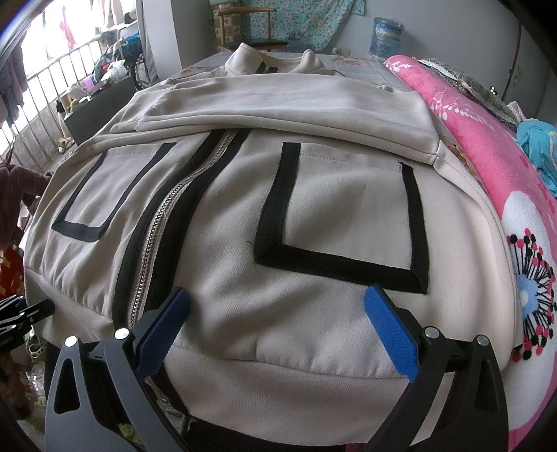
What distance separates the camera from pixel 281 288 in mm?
108

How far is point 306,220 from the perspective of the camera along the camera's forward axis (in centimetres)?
12.9

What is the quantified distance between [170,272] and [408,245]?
5.90 inches

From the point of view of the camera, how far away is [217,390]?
81mm

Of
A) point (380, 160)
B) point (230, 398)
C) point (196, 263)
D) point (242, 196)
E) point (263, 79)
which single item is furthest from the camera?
point (263, 79)

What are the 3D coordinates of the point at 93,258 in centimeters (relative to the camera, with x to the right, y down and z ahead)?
(-13.0, 2.0, 11.1)

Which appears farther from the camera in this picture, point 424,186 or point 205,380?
point 424,186

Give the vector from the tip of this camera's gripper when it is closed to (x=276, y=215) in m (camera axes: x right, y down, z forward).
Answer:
(0.000, -0.045, 0.001)

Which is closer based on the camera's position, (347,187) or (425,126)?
(347,187)

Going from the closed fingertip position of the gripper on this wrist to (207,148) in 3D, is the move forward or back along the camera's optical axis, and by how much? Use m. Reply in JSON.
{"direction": "forward", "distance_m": 0.052}

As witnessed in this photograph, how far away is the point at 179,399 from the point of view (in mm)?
78

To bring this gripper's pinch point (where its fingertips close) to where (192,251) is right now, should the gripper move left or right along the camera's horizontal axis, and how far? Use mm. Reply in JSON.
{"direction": "left", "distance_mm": 48}

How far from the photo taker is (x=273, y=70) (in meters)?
0.311

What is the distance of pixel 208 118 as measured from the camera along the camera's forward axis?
18.6cm

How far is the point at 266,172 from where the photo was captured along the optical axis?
6.17 inches

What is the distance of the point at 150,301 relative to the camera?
0.100 meters

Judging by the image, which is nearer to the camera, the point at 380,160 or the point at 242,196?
the point at 242,196

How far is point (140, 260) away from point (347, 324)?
12.2 cm

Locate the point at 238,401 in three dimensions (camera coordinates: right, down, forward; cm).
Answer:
(-1.8, 8.3, 7.8)

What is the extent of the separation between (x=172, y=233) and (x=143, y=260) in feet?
0.082

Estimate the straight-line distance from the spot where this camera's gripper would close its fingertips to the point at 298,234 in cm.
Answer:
3.6

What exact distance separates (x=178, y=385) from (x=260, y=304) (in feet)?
0.214

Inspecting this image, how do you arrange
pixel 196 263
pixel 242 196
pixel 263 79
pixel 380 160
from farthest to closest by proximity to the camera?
pixel 263 79
pixel 380 160
pixel 242 196
pixel 196 263

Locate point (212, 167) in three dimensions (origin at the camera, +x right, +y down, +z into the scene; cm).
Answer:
(-5.0, -4.9, 15.9)

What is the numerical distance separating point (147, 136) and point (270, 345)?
0.788 feet

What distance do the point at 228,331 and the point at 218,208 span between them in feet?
0.239

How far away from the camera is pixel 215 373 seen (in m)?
0.086
